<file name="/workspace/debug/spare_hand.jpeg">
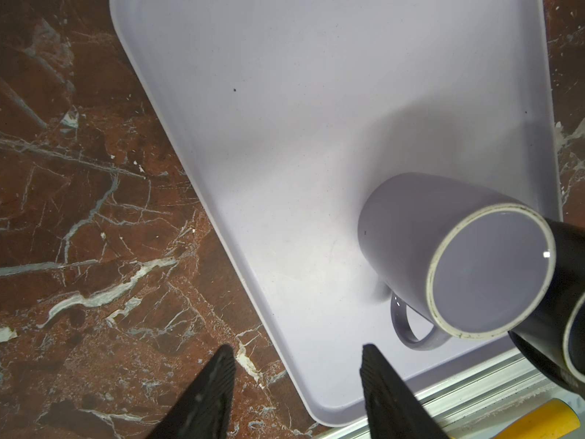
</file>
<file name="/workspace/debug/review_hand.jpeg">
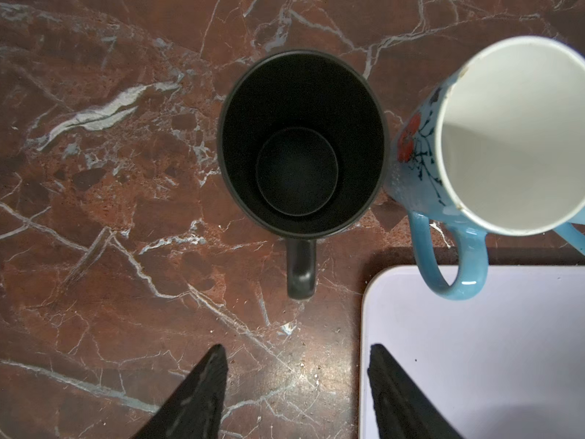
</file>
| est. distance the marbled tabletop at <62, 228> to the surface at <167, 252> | 9 cm |
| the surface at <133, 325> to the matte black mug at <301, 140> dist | 20 cm |
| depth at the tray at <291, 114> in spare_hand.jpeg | 18 cm |
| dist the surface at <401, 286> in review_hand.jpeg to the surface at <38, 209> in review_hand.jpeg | 31 cm |
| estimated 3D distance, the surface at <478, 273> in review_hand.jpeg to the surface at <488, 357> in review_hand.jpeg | 15 cm |
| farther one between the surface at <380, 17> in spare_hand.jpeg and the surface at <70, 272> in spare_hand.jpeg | the surface at <70, 272> in spare_hand.jpeg |
